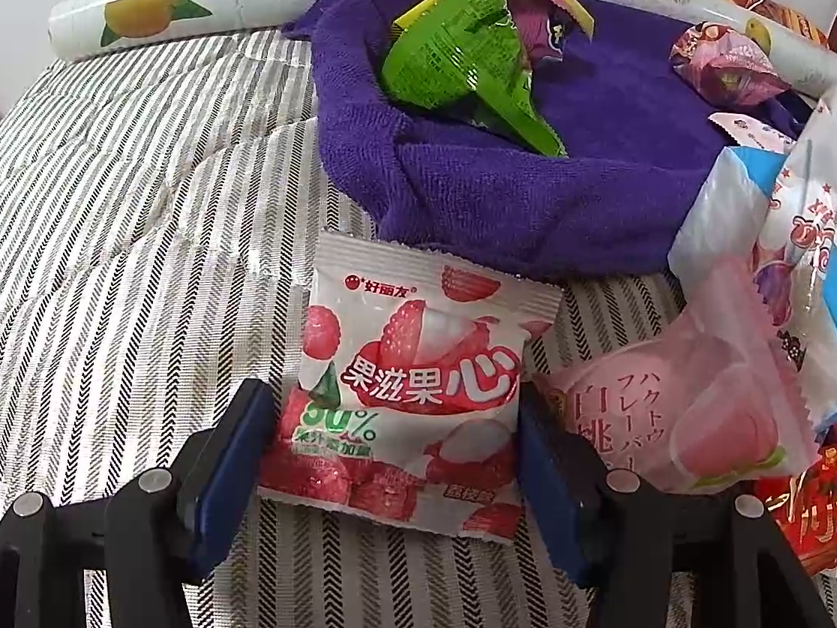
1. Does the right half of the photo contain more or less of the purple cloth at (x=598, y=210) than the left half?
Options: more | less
more
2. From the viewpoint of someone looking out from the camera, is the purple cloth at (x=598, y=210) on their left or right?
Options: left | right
right
